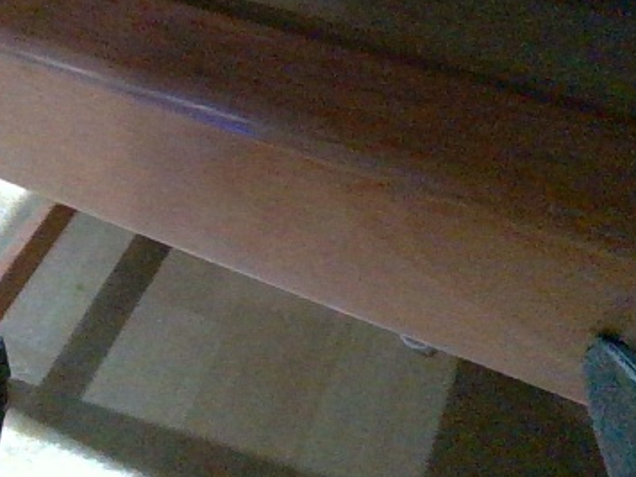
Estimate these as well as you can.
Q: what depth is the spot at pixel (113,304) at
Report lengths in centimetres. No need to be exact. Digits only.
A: 79
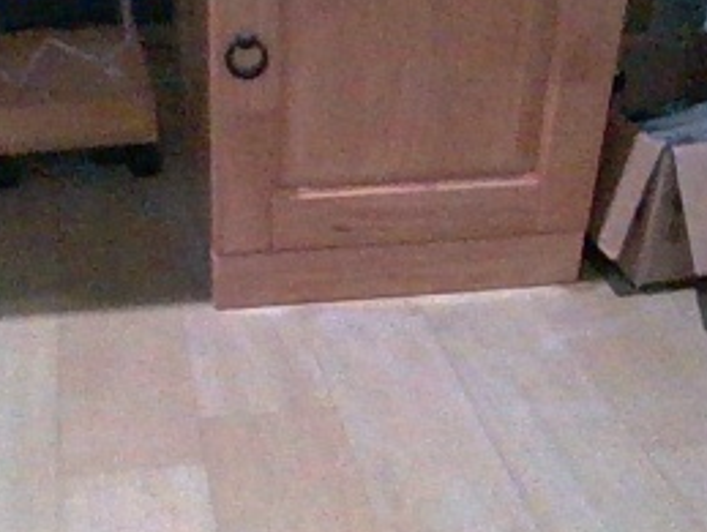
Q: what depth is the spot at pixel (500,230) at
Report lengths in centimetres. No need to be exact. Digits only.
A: 119
